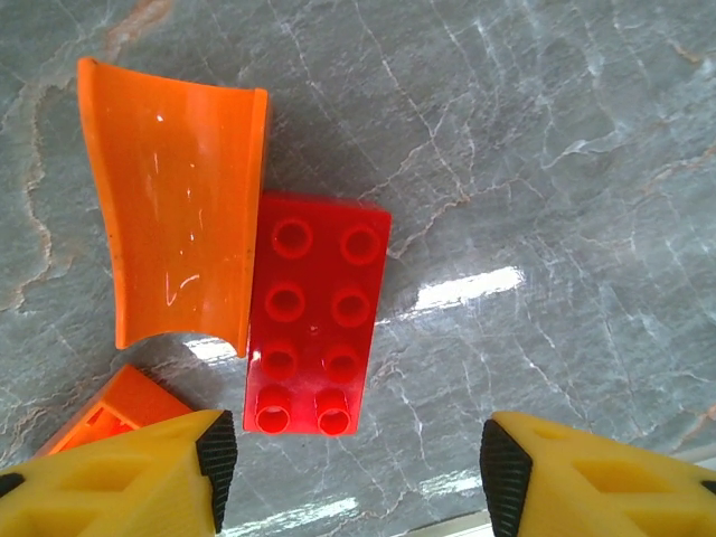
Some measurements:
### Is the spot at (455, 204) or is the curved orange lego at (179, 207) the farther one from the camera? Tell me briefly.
The farther one is the spot at (455, 204).

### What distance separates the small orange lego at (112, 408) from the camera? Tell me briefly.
10.7 centimeters, roughly.

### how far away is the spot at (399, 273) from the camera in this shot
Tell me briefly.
Somewhere near 13.2 centimeters.

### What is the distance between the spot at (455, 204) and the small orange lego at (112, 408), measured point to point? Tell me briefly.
Straight line: 10.6 centimeters.

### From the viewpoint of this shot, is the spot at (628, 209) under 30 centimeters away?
yes

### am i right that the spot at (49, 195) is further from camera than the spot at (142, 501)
yes

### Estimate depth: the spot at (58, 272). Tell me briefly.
It's 11.8 centimeters away.

